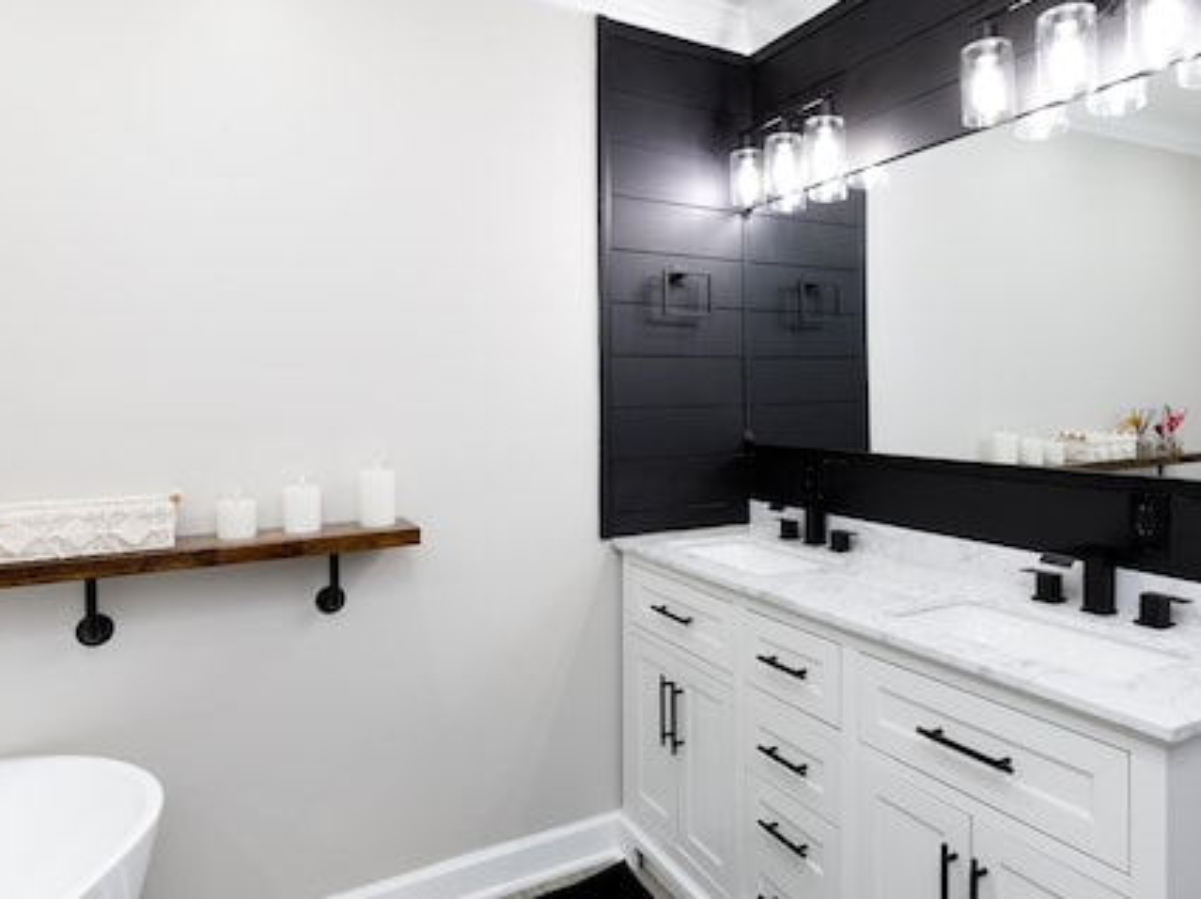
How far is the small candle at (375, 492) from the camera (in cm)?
215.6
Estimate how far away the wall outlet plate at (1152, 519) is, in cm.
171.3
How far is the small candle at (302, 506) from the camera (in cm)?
207.4
